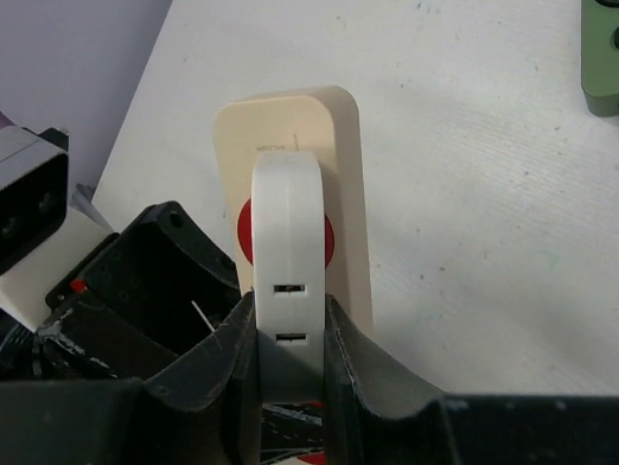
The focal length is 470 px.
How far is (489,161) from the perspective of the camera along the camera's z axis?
309 millimetres

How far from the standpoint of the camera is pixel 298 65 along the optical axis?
0.432 metres

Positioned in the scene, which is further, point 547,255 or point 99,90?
point 99,90

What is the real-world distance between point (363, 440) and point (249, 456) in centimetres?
5.8

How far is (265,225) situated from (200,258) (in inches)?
4.26

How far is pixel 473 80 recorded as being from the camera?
1.066 feet

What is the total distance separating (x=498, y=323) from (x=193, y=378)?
0.825 feet

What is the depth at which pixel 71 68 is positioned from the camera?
58.5cm

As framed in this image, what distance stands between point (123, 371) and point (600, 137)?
278 mm

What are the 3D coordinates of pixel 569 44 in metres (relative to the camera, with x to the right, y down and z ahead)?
(0.159, -0.114, 0.290)

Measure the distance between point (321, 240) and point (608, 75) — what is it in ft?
0.715

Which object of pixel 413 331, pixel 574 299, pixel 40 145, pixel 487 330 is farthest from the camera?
pixel 413 331

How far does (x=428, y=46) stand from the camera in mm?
351

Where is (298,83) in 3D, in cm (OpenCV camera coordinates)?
(-1.0, -13.5, 42.8)

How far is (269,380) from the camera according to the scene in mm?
126

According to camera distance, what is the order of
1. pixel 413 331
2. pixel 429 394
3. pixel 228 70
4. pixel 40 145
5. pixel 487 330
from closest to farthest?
pixel 429 394, pixel 40 145, pixel 487 330, pixel 413 331, pixel 228 70

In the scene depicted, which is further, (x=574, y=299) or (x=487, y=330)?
(x=487, y=330)

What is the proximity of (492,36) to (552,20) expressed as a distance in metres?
0.036

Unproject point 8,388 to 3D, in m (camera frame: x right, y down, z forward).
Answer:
(-0.022, 0.012, 0.033)

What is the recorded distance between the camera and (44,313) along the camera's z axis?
0.182 m

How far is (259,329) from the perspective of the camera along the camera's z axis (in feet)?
0.400

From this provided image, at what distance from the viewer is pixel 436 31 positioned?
0.349m

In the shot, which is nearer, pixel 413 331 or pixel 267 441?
pixel 267 441
